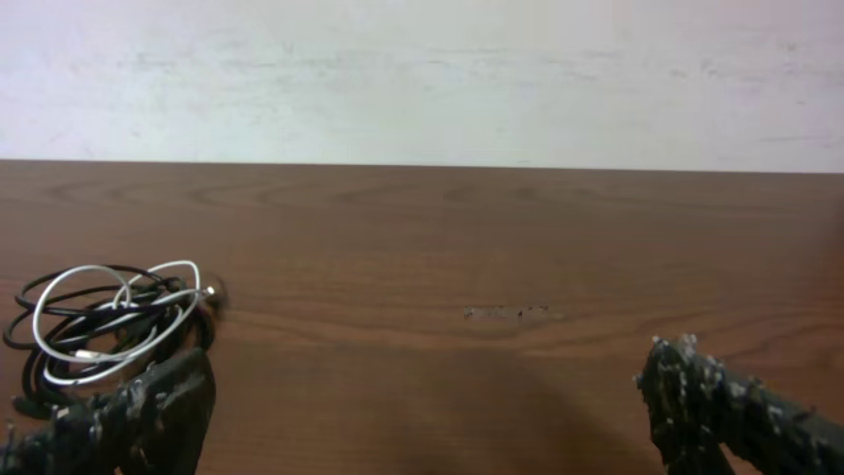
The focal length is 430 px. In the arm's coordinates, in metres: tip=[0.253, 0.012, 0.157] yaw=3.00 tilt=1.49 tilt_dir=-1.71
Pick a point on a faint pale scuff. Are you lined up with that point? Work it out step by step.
Faint pale scuff: pixel (508, 313)
Going straight down, the gripper lands: below the image
Gap right in the image ~ 0.069 m
Gap up in the image ~ 0.210 m
Image right, in the arm's axes = (cos(yaw), sin(yaw)) = (cos(3.00), sin(3.00)) = (-0.990, 0.141)
Image up, in the arm's axes = (-sin(yaw), cos(yaw)) = (-0.141, -0.990)
Move = gap right * image right + gap up * image up = 0.069 * (-0.990, 0.141) + 0.210 * (-0.141, -0.990) = (-0.098, -0.198) m
Target = tip + move = (0.253, 0.012) + (-0.098, -0.198) = (0.155, -0.186) m
Length of the move = sqrt((-0.098)**2 + (-0.198)**2) = 0.221 m
Lined up (within 0.02 m)? 0.221 >= 0.02, so no
